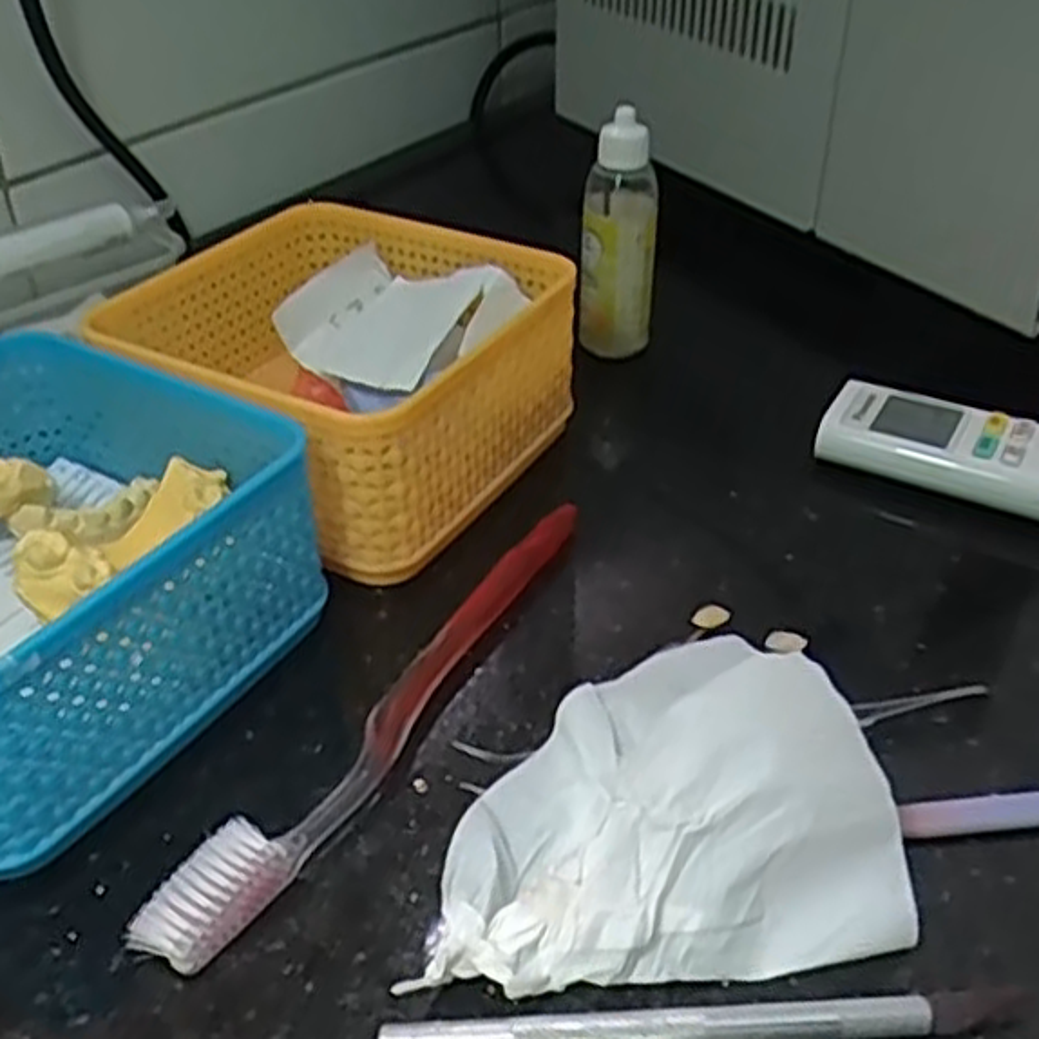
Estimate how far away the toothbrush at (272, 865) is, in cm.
30.5
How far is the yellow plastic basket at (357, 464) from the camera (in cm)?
39.7
